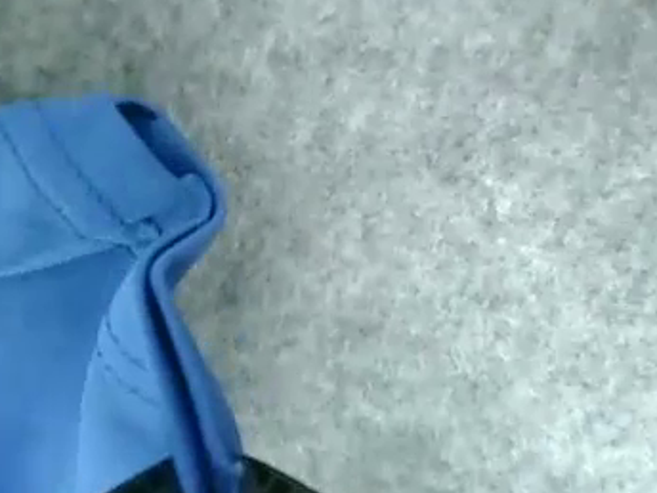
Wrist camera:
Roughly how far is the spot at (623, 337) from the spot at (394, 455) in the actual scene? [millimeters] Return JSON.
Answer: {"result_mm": 53}
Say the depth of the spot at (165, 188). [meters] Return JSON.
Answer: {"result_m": 0.153}
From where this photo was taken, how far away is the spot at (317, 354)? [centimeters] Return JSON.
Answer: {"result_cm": 18.1}
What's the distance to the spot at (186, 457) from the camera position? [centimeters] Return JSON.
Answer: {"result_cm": 12.4}
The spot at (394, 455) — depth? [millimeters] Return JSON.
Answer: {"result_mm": 187}
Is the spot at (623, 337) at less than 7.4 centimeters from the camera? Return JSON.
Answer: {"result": false}
